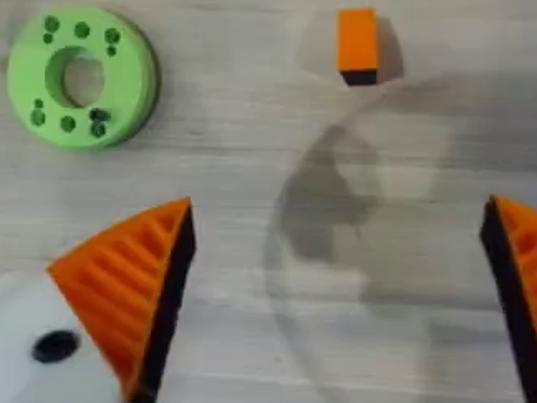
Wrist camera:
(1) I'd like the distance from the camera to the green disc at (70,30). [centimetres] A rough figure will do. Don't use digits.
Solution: thirty-seven centimetres
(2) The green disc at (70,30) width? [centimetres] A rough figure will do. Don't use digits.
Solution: nine centimetres
